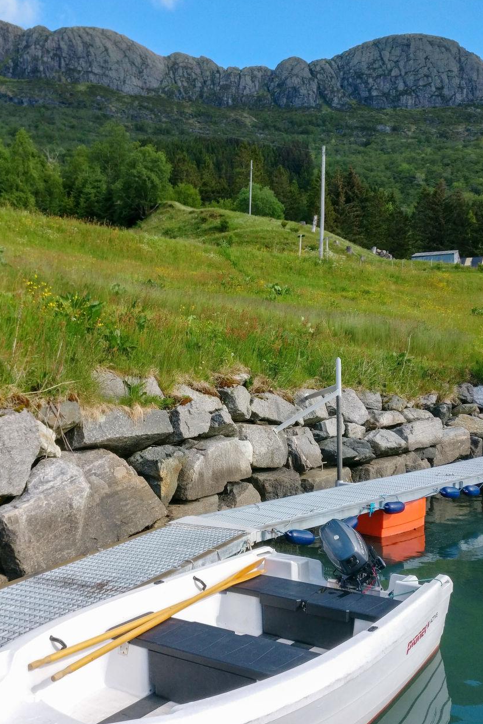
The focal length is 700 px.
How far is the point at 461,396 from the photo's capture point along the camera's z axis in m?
13.2

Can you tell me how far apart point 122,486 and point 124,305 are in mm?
3495

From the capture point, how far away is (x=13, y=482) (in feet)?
19.1

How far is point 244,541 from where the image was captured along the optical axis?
6.38m

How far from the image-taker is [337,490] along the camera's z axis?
8609 mm

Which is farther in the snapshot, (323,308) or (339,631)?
(323,308)

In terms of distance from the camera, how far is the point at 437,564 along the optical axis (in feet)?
25.9

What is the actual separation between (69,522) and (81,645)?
232cm

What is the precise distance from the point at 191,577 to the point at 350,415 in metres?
6.01

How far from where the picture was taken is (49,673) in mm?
3742

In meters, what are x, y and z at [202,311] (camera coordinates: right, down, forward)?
(-0.64, -0.82, 11.36)

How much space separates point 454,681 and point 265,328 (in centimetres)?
708

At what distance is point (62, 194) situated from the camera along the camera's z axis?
2751 inches

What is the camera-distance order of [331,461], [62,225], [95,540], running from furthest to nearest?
[62,225] → [331,461] → [95,540]

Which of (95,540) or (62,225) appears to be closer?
(95,540)

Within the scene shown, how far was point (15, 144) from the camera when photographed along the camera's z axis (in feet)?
231

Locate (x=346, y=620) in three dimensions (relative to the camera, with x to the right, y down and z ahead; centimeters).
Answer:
(71, 176, 472)

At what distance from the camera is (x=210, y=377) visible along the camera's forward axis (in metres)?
9.09

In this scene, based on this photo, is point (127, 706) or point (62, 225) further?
point (62, 225)

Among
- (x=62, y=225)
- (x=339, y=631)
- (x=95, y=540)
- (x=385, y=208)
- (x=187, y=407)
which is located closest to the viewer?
(x=339, y=631)

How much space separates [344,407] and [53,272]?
5.02 metres

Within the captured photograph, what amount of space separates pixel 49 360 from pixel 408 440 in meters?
6.29

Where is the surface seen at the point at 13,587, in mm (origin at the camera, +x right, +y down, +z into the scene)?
(-1687, 1670, 5071)
